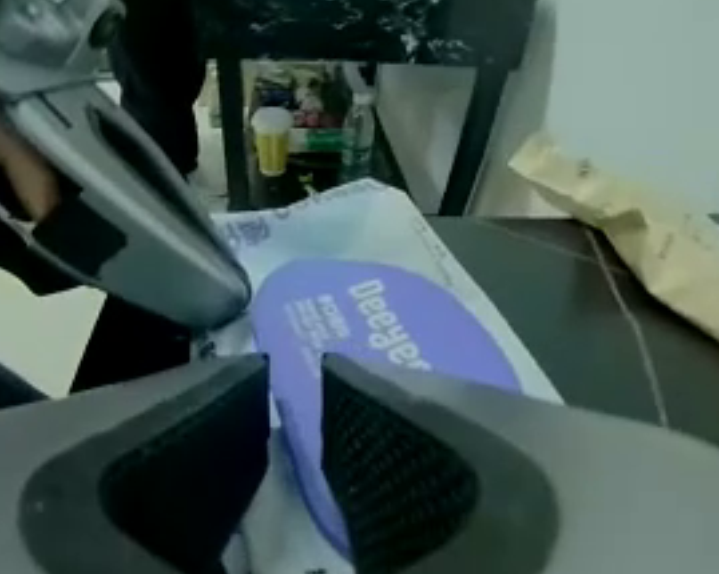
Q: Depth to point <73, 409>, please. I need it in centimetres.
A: 7.0 centimetres
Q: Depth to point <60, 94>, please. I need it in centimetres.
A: 9.3 centimetres
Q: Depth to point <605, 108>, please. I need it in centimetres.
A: 44.2 centimetres
